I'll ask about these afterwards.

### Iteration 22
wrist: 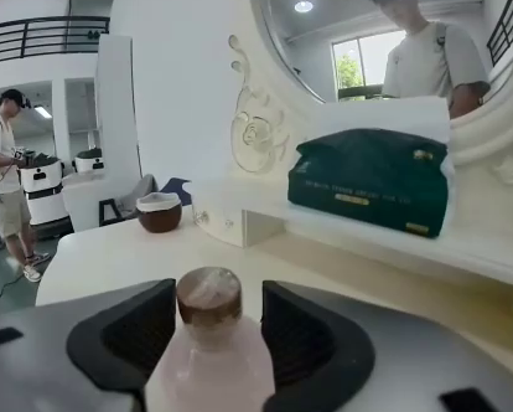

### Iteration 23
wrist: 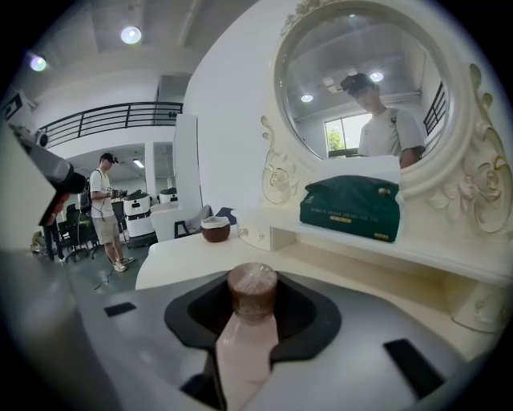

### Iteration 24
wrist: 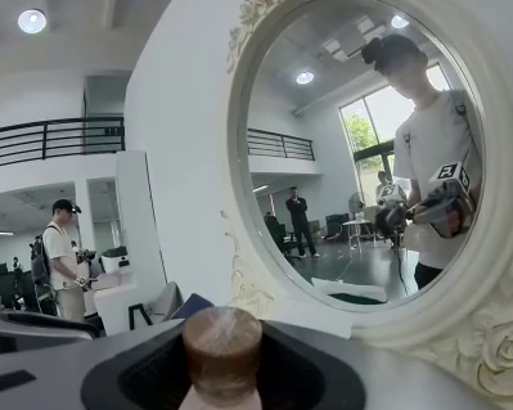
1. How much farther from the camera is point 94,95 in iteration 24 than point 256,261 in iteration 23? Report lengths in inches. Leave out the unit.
105.0
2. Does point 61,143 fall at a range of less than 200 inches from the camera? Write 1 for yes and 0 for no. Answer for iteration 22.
1
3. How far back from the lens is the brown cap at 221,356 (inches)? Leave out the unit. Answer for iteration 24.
2.6
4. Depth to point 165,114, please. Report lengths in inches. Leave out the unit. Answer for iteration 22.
27.1
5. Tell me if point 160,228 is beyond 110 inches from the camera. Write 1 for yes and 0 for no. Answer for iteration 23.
0
